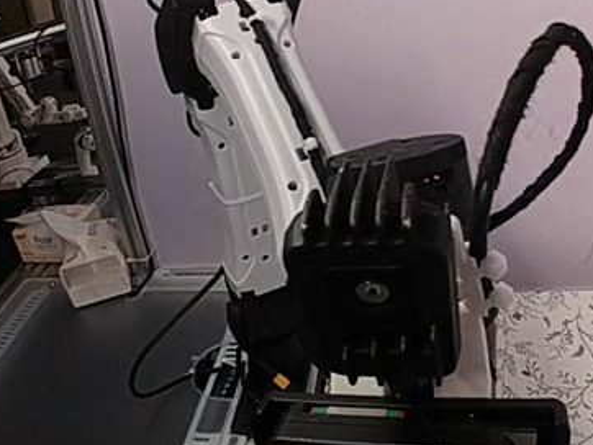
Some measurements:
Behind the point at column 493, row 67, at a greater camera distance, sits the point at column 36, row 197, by 59.2 cm.
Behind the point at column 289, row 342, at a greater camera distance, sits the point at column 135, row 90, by 14.9 cm.
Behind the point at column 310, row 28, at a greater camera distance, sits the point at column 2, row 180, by 57.4 cm.
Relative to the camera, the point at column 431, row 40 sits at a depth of 62.8 cm.
